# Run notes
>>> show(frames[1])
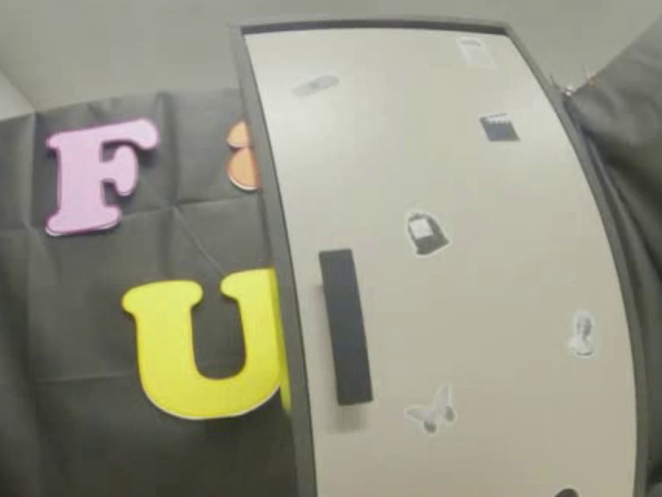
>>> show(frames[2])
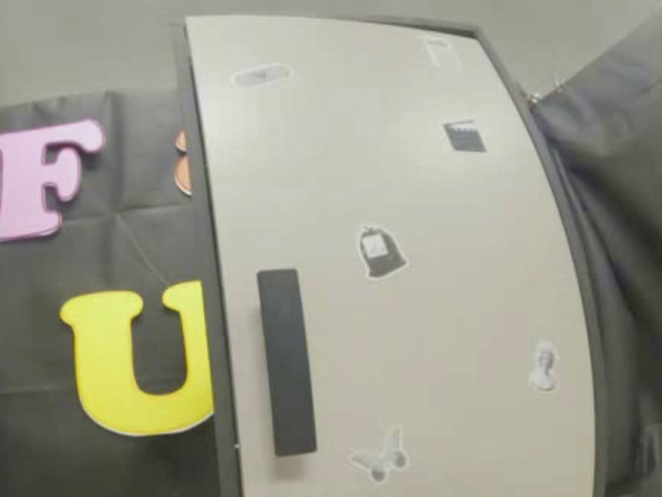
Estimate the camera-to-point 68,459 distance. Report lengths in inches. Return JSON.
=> {"value_in": 19.3}
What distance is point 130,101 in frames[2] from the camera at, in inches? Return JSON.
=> {"value_in": 27.8}
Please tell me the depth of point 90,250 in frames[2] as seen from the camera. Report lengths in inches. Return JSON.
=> {"value_in": 23.7}
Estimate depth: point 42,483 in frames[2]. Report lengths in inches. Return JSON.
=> {"value_in": 18.6}
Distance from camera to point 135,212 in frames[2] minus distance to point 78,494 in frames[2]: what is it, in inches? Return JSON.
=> {"value_in": 6.1}
